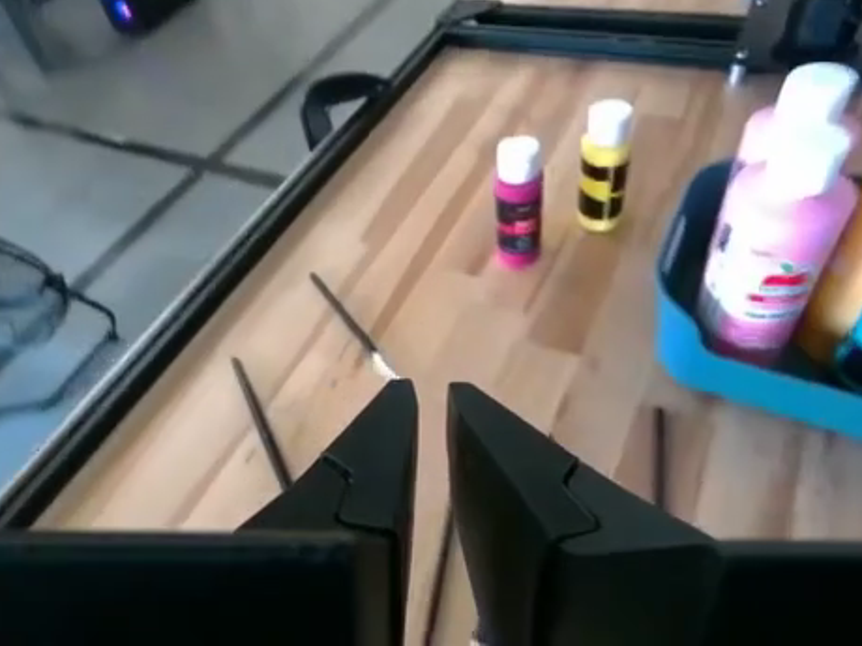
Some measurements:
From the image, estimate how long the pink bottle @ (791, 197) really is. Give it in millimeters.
That's around 131 millimeters.
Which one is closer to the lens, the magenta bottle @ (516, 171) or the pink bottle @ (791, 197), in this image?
It's the pink bottle.
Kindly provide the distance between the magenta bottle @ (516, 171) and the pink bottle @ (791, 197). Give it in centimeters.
Just about 17.0 centimeters.
